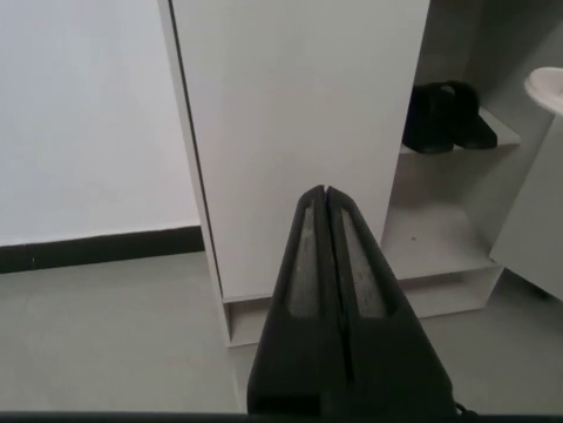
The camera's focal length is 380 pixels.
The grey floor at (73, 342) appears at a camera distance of 71.3 cm.
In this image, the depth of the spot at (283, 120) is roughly 40.7 cm.
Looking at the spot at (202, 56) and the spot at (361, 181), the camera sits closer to the spot at (202, 56).
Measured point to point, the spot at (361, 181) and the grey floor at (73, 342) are 61.0 cm apart.
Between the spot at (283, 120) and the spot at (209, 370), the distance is 47.7 cm.
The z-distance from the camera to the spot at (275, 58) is 36.6 cm.
